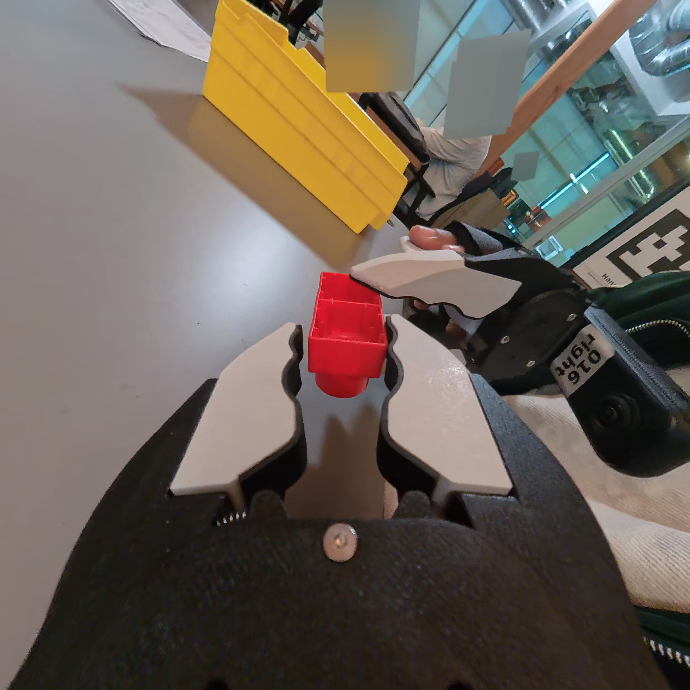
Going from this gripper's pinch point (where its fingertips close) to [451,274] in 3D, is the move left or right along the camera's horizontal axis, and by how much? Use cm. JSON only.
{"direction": "right", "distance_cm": 5.5}

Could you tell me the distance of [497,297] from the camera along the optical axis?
161 mm

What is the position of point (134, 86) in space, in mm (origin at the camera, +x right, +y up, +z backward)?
(-206, 253, -283)

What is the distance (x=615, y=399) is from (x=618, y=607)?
0.464 ft

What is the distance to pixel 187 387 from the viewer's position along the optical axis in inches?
6.09

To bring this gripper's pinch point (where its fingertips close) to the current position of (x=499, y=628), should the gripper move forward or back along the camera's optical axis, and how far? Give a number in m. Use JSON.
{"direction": "back", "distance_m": 0.103}

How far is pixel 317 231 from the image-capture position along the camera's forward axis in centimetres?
36.2

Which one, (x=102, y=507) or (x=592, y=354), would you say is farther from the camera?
(x=592, y=354)

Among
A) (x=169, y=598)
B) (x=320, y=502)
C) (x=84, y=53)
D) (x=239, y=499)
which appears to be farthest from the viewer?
(x=84, y=53)

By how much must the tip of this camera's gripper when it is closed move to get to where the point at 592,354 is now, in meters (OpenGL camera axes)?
(0.146, -0.015, -0.025)

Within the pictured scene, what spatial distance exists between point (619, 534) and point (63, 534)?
10.61 inches

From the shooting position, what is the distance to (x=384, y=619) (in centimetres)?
4.2

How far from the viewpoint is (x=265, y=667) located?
3.8cm

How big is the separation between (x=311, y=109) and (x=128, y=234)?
28.7 cm

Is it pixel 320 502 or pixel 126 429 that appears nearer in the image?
pixel 126 429

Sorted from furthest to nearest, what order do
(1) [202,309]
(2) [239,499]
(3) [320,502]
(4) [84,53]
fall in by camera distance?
(4) [84,53] → (1) [202,309] → (3) [320,502] → (2) [239,499]

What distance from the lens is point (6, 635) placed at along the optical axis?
0.273 ft

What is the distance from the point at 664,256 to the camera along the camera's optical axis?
0.687 metres

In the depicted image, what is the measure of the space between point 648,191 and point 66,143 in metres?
5.328

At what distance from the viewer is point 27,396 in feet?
0.373

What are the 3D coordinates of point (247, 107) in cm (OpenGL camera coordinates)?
(-12.4, 30.1, -36.6)

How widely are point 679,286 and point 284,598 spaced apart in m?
0.397

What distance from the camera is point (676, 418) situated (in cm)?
12.2

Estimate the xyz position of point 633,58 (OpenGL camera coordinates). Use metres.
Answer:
(2.775, 2.758, -2.782)

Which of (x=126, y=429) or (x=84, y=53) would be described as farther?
(x=84, y=53)

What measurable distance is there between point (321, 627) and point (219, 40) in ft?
1.641

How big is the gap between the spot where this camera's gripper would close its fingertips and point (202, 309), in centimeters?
10.2
